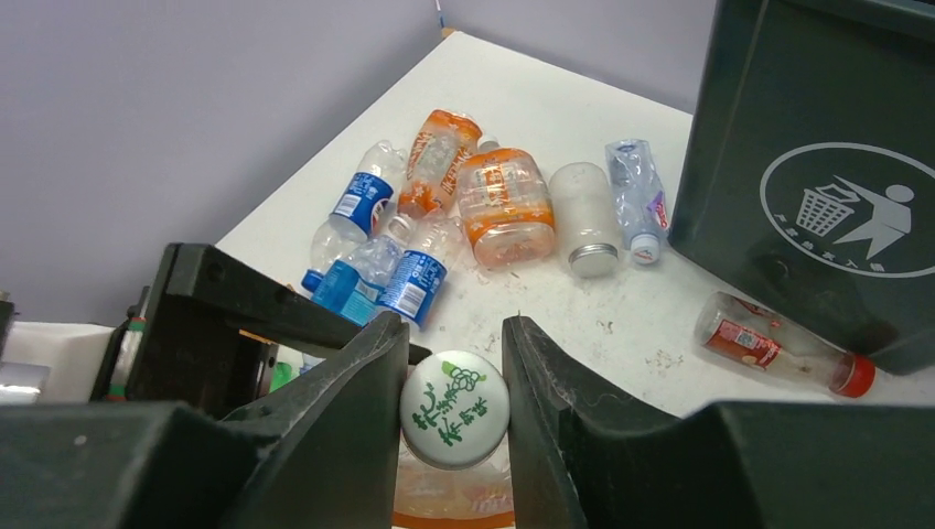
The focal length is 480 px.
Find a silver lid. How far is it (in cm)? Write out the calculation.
Pixel: (592, 259)
Edge pixels: (568, 260), (618, 260)
Apparent size = 618 − 568 = 50 px
True size ≈ 5.6 cm
Depth = focal length × true size / apparent size = 480 × 5.6 / 50 = 53.8 cm
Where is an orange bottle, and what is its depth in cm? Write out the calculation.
Pixel: (504, 201)
Edge pixels: (460, 209), (547, 189)
Apparent size = √((547 − 460)² + (209 − 189)²) = 89 px
True size ≈ 10.6 cm
Depth = focal length × true size / apparent size = 480 × 10.6 / 89 = 57.2 cm
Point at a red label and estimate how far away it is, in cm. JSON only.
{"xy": [738, 342], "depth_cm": 45.2}
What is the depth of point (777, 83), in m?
0.318
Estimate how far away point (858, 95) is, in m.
0.286
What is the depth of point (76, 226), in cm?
58.0
